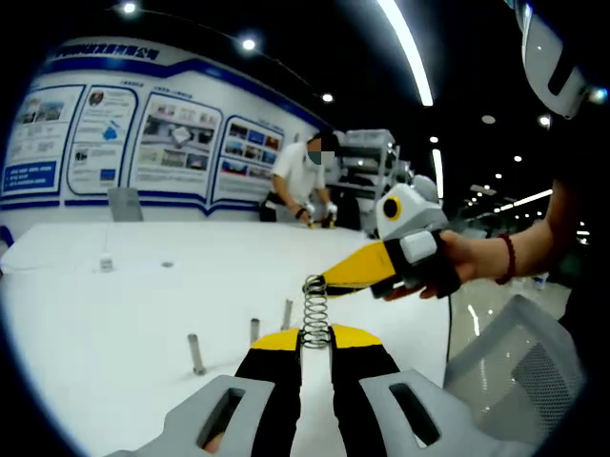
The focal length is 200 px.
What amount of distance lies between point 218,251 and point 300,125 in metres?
2.93

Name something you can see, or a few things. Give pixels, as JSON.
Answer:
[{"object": "spring", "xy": [316, 305]}]

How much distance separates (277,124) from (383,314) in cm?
286.7

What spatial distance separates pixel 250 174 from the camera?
2.49 meters

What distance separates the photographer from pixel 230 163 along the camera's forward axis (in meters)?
2.22

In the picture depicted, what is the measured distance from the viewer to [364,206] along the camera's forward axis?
146.08 inches

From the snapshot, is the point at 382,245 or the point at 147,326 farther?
the point at 147,326

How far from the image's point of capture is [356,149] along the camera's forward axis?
2484mm

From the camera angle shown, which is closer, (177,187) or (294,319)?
(294,319)

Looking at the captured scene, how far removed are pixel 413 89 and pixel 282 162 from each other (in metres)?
2.56

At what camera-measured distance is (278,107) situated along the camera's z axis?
249.8 cm

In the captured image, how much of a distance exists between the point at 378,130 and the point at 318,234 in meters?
1.82

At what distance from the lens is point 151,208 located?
63.46 inches

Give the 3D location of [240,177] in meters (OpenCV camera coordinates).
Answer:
(-0.875, -0.708, 2.399)

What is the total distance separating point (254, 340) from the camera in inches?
8.73

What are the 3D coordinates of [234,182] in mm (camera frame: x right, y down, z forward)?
(-931, -637, 2351)

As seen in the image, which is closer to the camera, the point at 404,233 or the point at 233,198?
the point at 404,233

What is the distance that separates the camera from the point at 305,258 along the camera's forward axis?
730mm
